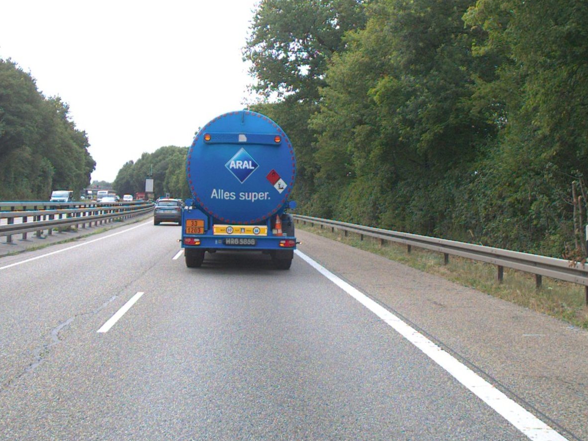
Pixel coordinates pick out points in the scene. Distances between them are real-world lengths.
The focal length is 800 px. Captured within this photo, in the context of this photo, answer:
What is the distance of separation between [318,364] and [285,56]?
48.8 meters

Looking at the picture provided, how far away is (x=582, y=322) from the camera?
35.4ft

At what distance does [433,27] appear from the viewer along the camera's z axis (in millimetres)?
28122

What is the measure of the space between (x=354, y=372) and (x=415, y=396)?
806 mm

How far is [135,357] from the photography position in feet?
25.5

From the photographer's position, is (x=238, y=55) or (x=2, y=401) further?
(x=238, y=55)

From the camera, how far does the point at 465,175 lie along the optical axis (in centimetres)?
2899

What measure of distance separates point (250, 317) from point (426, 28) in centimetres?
2095

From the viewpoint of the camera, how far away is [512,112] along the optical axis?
23.5m

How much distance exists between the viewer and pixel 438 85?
28031 mm

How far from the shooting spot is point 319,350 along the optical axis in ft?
27.2

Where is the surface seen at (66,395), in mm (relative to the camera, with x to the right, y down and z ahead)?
(-1764, 1293, 6214)

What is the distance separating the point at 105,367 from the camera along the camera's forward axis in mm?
7269

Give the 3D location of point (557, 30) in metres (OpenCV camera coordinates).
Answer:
(5.27, -3.64, 16.25)

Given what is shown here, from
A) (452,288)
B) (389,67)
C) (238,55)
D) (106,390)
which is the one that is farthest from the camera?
(238,55)

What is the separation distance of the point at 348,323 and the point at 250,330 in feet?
4.72

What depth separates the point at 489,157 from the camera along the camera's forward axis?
27083 millimetres

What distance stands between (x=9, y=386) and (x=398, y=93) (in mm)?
25925

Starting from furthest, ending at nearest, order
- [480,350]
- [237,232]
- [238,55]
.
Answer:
[238,55], [237,232], [480,350]

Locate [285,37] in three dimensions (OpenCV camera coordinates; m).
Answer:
(-0.64, -12.45, 57.22)

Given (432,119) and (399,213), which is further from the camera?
(399,213)

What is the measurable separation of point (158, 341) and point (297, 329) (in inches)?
74.1

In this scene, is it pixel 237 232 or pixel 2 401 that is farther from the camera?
pixel 237 232
